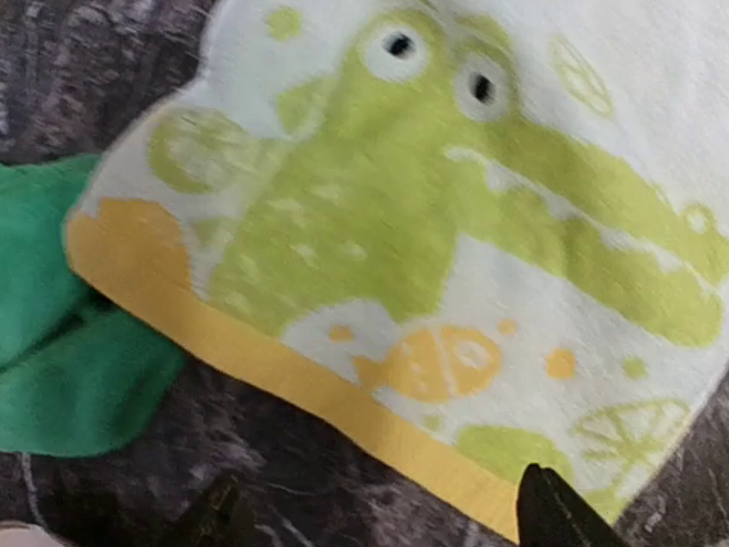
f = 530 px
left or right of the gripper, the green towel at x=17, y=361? Left.
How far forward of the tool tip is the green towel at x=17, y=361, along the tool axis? 76 millimeters.
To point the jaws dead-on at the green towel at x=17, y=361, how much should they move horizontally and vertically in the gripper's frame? Left: 151 millimeters; down: 39 millimeters.
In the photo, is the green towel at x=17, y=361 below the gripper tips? No.
